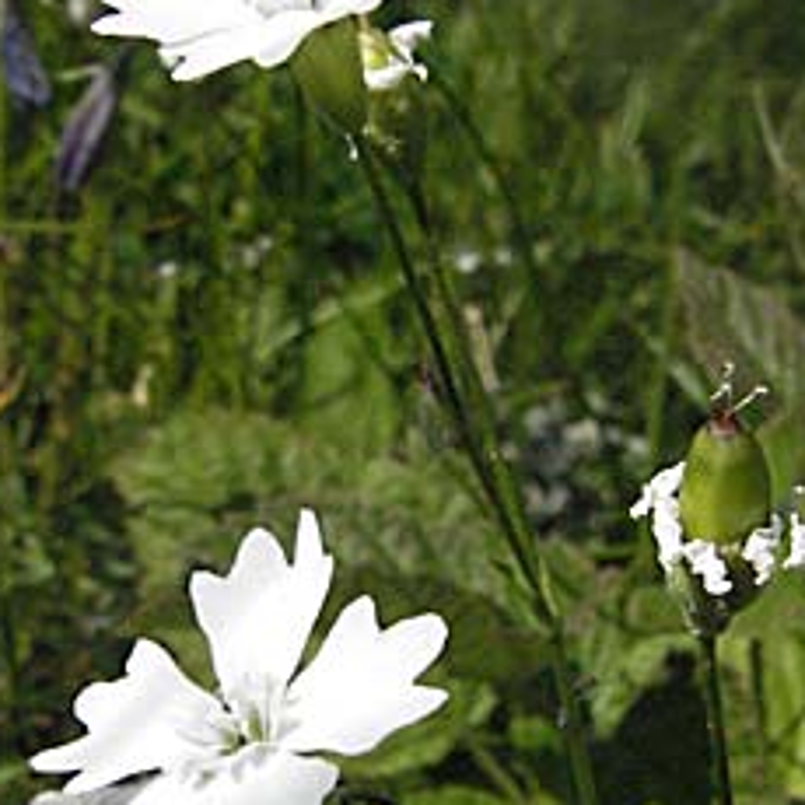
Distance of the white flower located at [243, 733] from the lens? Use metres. 0.176 m.
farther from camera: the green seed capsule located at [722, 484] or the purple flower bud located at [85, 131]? The purple flower bud.
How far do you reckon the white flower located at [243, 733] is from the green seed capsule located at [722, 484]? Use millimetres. 29 mm.
